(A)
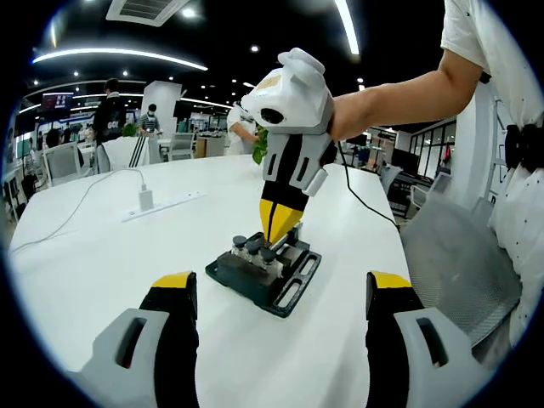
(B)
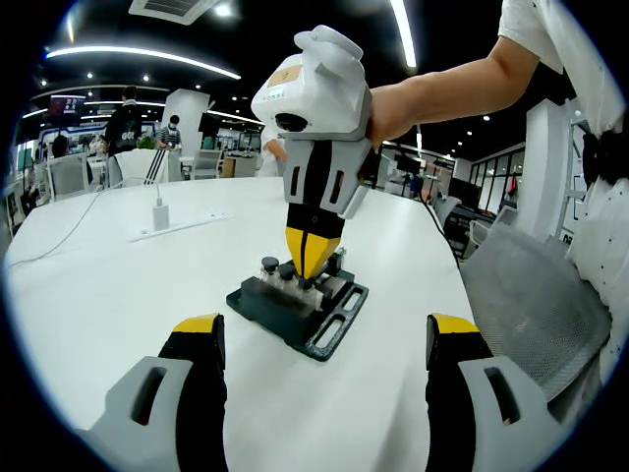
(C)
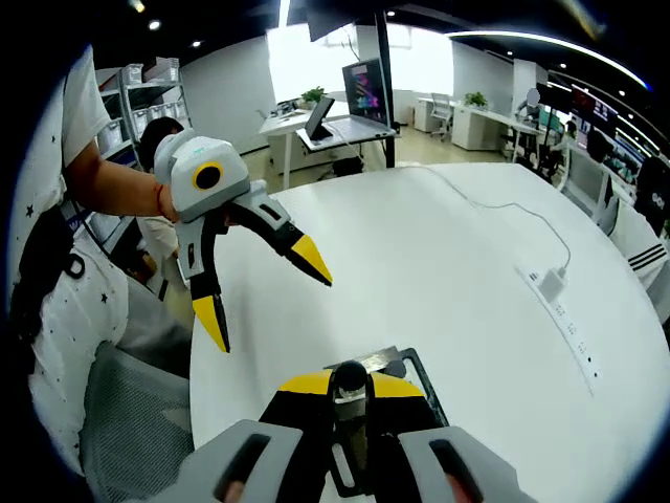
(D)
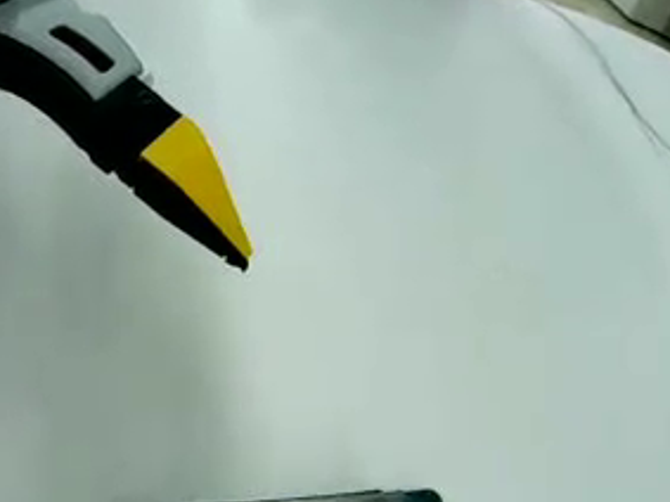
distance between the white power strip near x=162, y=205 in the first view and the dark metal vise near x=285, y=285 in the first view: 39 cm
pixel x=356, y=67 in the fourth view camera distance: 35 cm
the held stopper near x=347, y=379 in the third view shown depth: 12 cm
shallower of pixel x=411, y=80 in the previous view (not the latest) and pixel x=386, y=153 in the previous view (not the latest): Pixel x=386, y=153 in the previous view (not the latest)
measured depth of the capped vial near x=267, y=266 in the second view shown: 20 cm
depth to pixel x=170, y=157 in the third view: 13 cm
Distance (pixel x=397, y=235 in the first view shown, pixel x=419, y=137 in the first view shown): 689 cm
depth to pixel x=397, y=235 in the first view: 43 cm
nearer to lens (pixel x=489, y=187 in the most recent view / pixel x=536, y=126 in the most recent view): Pixel x=489, y=187 in the most recent view
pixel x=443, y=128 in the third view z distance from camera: 303 cm
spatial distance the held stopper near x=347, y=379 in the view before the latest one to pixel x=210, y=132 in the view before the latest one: 454 cm
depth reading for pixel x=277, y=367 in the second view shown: 15 cm
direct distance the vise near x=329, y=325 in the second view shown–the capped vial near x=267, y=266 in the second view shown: 10 cm
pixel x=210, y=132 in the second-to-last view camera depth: 298 cm
